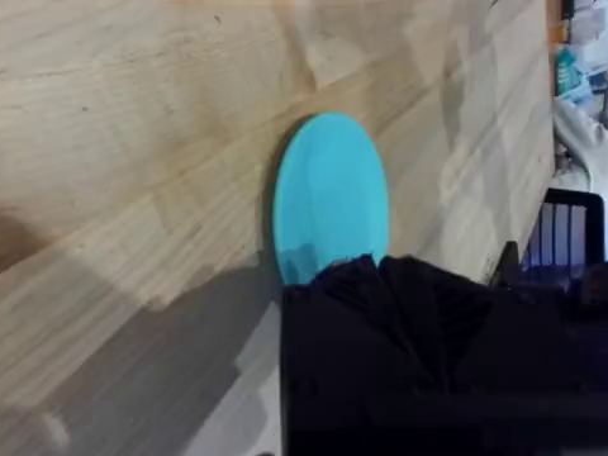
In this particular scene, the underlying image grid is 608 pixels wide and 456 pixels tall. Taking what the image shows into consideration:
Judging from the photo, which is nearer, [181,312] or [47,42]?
[47,42]

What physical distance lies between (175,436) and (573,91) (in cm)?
225.9

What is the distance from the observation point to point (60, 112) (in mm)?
133

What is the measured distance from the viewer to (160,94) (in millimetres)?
163

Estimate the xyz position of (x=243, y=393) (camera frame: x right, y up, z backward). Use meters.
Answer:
(-0.026, -0.072, -0.200)

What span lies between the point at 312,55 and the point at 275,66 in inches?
1.36

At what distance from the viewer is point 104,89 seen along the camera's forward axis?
145 millimetres

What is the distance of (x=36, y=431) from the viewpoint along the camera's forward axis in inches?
4.98

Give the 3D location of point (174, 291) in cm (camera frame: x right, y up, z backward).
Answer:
(-4.8, -2.4, -16.8)

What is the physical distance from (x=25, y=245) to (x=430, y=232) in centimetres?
31.4

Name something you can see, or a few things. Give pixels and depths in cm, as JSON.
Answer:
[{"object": "turquoise plate", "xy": [332, 190], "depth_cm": 25.1}]

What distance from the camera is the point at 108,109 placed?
0.479 feet

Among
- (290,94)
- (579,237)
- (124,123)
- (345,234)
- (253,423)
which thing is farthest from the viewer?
(579,237)

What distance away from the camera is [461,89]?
1.467 feet

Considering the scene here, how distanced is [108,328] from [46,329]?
2.0 cm

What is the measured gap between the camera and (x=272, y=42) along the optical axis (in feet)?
0.709

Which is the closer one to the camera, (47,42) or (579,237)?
(47,42)

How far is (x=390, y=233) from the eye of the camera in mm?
321
